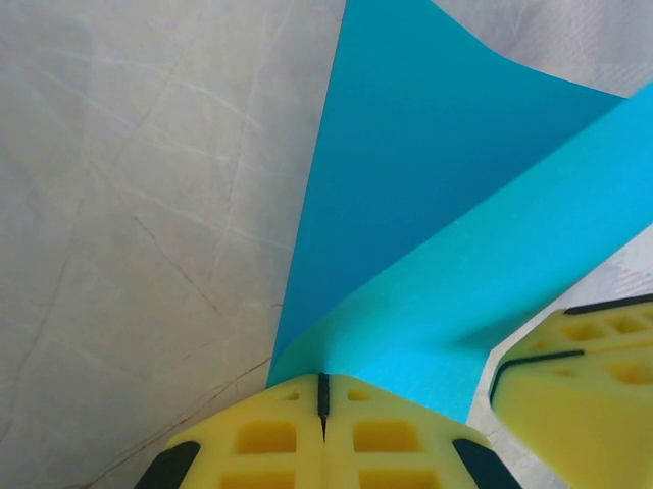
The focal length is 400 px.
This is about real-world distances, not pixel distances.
**how far is it the spot at [587, 372] to the spot at [348, 32]
Tell me briefly.**
Around 9.5 cm.

**Where along the depth axis is the spot at [201, 197], counting from the camera? Tell me briefly.**
Around 6.4 cm.

**So how far away from us is the spot at [271, 114] in this picture? Tell me briefly.**
6.8 cm, roughly.

**Along the viewing direction, how far away is the spot at [210, 393]? Tell me briefly.**
About 7.5 cm from the camera.

